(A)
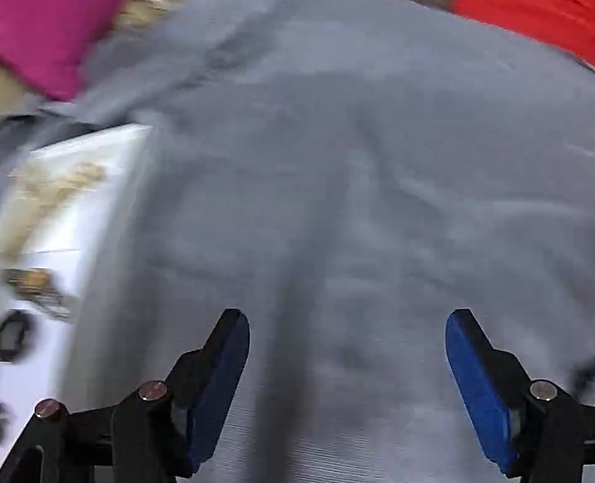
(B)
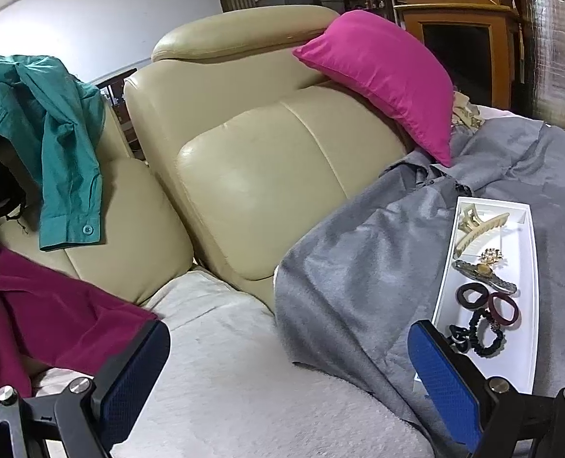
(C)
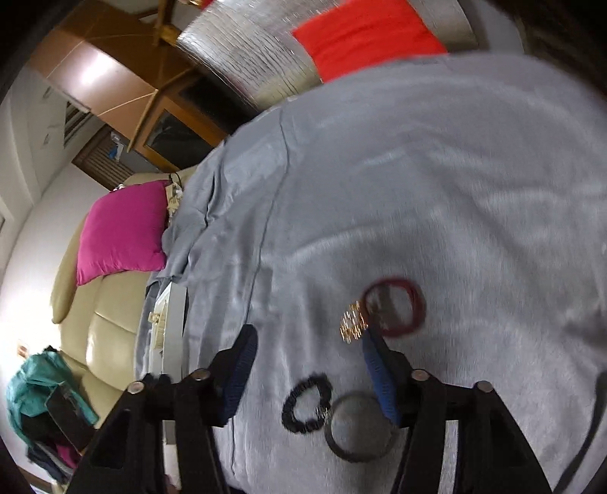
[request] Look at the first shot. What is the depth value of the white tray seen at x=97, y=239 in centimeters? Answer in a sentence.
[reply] The z-distance from the camera to the white tray seen at x=97, y=239 is 22.9 cm.
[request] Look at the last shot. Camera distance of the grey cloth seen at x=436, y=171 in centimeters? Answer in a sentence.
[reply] The grey cloth seen at x=436, y=171 has a depth from the camera of 21.5 cm.
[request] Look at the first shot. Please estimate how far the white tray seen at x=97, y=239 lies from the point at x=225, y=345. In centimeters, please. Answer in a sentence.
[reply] The actual distance between the white tray seen at x=97, y=239 and the point at x=225, y=345 is close to 17.7 cm.
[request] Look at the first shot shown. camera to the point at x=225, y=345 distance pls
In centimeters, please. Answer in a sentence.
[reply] The distance from the camera to the point at x=225, y=345 is 9.7 cm.
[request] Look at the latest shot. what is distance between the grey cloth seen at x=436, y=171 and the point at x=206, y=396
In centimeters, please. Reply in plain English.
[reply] Straight-line distance, the grey cloth seen at x=436, y=171 to the point at x=206, y=396: 27.9 cm.
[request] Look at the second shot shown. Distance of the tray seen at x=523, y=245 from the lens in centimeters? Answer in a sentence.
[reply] From the look of it, the tray seen at x=523, y=245 is 36.5 cm from the camera.
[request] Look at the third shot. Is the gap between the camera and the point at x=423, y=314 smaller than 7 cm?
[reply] No
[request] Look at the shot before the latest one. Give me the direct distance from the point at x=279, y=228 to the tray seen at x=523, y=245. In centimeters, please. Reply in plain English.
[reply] Straight-line distance, the point at x=279, y=228 to the tray seen at x=523, y=245: 41.5 cm.
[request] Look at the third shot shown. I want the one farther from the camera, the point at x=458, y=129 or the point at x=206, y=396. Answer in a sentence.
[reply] Of the point at x=458, y=129 and the point at x=206, y=396, the one with the larger depth is the point at x=458, y=129.
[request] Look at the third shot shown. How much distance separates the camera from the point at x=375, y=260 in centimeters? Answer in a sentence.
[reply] Measured from the camera, the point at x=375, y=260 is 22.5 cm away.
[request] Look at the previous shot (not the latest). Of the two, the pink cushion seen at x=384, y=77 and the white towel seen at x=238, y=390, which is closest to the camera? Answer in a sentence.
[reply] Between the pink cushion seen at x=384, y=77 and the white towel seen at x=238, y=390, the lens is nearest to the white towel.
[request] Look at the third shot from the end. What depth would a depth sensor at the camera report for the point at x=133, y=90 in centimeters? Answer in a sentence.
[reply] The image puts the point at x=133, y=90 at a depth of 45.1 cm.
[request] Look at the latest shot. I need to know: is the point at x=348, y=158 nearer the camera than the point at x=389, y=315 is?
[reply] No
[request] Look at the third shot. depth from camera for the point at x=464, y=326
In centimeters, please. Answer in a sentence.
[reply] The point at x=464, y=326 lies at roughly 14.5 cm from the camera.
